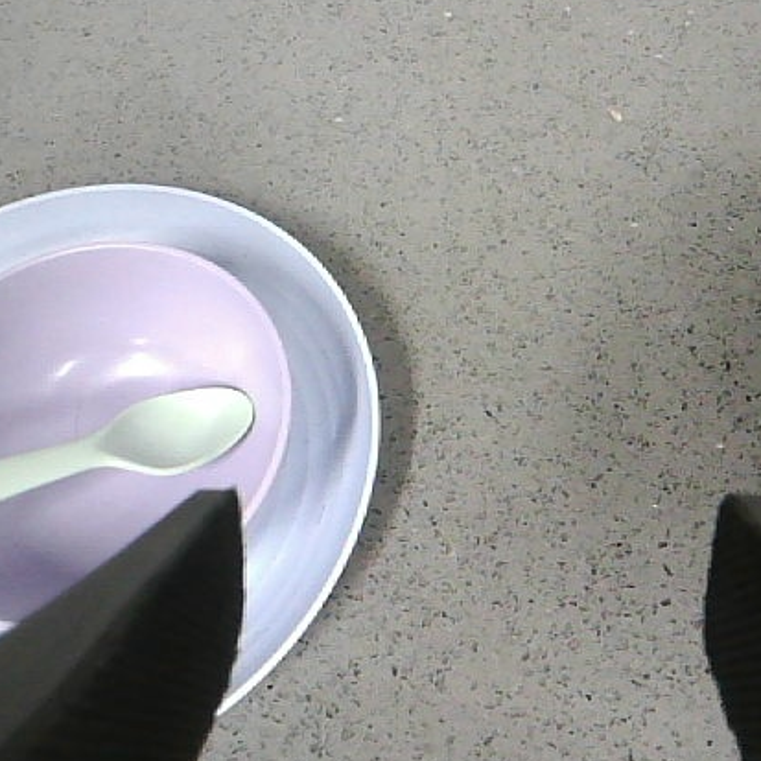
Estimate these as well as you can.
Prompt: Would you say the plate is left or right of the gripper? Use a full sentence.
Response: Compared with the jaws, the plate is off to the left.

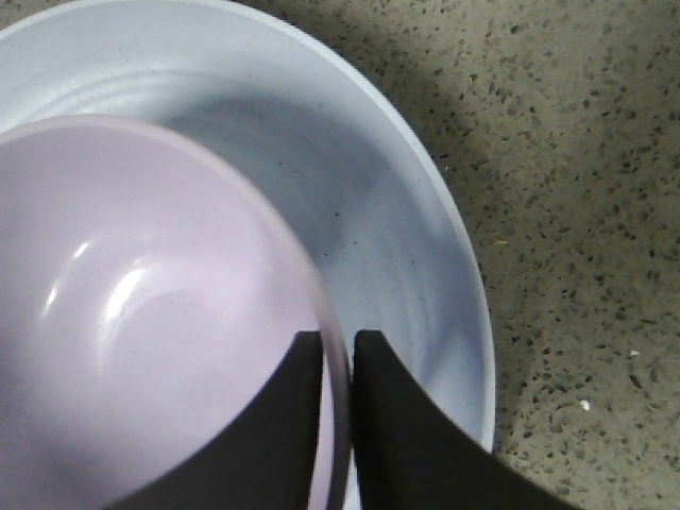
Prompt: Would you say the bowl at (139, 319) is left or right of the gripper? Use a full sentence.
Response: Compared with the jaws, the bowl at (139, 319) is off to the left.

